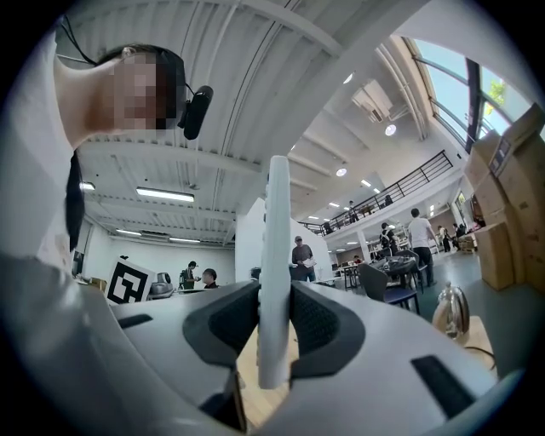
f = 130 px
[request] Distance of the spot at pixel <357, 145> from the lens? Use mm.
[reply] 5145 millimetres
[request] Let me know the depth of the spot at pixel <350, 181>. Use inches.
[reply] 242.0 inches
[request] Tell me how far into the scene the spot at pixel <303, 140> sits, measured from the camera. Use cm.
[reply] 499.8 centimetres
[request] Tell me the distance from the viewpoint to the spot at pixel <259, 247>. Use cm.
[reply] 346.2 centimetres
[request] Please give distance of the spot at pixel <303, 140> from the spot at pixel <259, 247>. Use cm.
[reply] 472.2 centimetres
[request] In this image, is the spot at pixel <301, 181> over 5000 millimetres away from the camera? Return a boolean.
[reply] True
